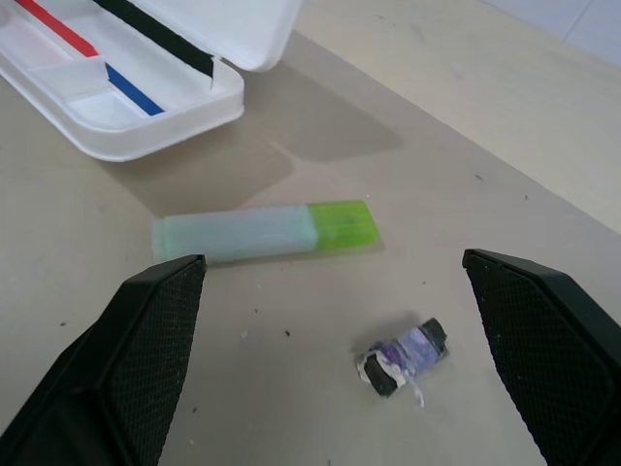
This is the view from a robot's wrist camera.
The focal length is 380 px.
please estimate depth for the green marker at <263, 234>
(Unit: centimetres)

about 18.0 cm

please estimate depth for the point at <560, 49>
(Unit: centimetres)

about 50.9 cm

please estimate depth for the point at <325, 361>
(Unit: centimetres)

about 16.0 cm

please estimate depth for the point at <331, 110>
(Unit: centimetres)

about 28.6 cm

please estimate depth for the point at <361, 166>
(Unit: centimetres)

about 25.0 cm

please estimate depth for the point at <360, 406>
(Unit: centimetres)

about 15.1 cm

